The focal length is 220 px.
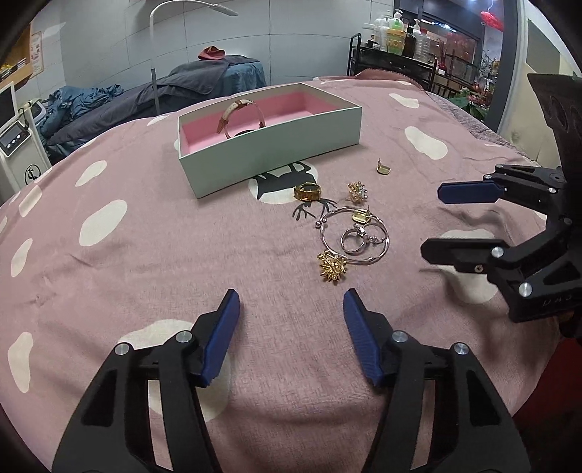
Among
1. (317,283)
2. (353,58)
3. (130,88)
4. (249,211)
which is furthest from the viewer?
(130,88)

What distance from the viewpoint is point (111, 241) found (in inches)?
6.15

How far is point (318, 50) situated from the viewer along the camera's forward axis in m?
0.989

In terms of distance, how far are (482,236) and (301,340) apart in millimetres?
156

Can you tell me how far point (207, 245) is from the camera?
0.158m

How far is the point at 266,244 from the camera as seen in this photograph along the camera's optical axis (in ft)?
0.518

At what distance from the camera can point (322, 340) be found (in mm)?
106

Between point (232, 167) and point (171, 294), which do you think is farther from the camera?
point (232, 167)

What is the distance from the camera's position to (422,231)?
15.0 centimetres

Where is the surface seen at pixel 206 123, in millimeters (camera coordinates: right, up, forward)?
(-122, 161, 279)

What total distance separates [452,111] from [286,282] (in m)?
0.619

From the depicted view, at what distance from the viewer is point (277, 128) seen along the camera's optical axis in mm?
190

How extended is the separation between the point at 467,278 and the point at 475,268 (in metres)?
0.036

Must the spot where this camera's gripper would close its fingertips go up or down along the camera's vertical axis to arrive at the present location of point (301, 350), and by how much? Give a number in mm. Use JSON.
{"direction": "down", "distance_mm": 23}

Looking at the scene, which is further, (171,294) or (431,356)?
(171,294)

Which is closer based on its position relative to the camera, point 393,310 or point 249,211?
point 393,310

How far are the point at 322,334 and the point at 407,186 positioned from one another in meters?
0.157

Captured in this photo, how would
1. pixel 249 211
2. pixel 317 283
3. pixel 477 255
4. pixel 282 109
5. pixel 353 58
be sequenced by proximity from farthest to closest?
1. pixel 353 58
2. pixel 282 109
3. pixel 249 211
4. pixel 317 283
5. pixel 477 255

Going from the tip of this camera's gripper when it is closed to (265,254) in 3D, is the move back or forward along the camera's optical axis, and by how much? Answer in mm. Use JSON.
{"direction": "forward", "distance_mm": 21}

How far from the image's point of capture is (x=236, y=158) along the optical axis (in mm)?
193

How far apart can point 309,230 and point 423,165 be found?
6.29 inches

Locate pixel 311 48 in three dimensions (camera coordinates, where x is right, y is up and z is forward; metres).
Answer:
(0.126, 1.108, 0.987)

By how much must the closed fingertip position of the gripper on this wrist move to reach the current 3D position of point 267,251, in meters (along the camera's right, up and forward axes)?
(-0.015, 0.024, 0.022)

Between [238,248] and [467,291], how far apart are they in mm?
161

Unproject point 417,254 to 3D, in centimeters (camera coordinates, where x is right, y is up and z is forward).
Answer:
(8.8, -1.3, 13.7)

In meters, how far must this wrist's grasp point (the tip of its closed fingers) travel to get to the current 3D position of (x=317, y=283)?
0.017

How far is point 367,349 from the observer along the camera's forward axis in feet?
0.253
